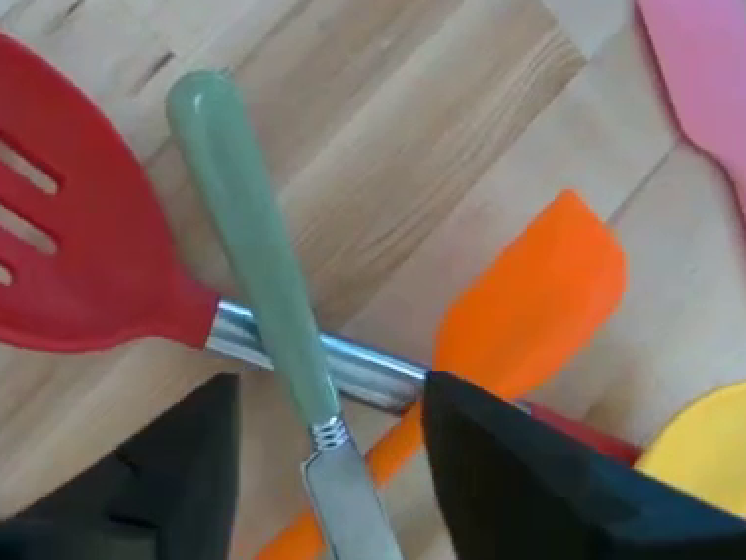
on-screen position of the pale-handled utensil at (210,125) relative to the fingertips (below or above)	Above
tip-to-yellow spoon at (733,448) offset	Right by 13 cm, down by 6 cm, forward by 8 cm
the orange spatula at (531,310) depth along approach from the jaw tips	7 cm
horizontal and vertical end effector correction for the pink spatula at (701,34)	Right by 13 cm, up by 6 cm
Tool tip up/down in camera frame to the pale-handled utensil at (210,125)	Up
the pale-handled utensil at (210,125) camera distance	16 cm
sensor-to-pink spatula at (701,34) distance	22 cm
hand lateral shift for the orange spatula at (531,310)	Right by 6 cm
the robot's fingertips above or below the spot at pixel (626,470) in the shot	Above
